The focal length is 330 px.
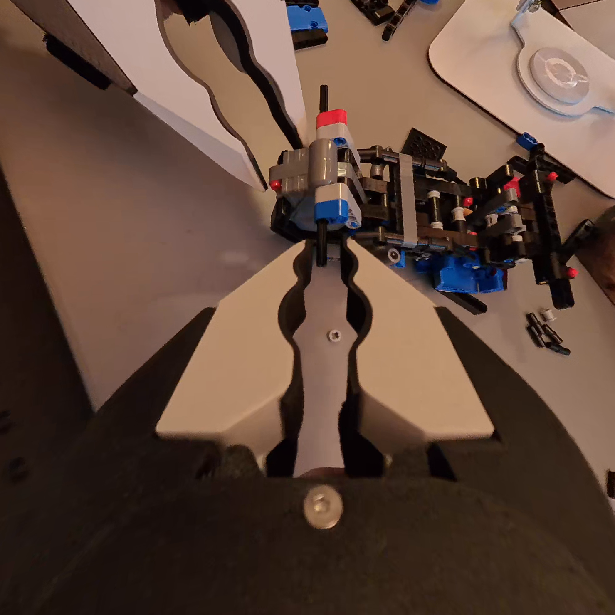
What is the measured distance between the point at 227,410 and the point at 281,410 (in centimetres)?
1.1

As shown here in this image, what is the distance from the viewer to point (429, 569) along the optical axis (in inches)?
1.83

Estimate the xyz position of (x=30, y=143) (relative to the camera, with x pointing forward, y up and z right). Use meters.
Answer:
(0.205, 0.101, -0.167)

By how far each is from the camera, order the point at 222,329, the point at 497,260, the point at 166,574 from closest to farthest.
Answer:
the point at 166,574 → the point at 222,329 → the point at 497,260

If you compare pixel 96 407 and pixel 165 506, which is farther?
pixel 96 407

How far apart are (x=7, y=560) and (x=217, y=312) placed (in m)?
0.149

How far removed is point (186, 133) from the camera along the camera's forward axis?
0.451 feet

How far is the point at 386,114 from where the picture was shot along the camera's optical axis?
25.1cm

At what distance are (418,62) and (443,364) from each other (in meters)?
0.304

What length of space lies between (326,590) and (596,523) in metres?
0.042

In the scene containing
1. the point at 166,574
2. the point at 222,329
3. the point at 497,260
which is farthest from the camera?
the point at 497,260

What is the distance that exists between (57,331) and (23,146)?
0.387 ft

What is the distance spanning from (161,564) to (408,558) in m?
0.032

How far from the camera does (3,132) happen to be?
203 millimetres

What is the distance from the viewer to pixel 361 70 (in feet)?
0.840

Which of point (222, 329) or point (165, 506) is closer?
point (165, 506)

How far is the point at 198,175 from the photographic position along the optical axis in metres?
0.218

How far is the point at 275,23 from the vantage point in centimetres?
12.8

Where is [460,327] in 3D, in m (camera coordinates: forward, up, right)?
(0.086, -0.005, 0.040)

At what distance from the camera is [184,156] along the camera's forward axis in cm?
21.9

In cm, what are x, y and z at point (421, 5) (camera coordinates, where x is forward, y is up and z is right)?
(28.2, 28.6, 10.8)

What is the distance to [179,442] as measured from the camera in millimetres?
66
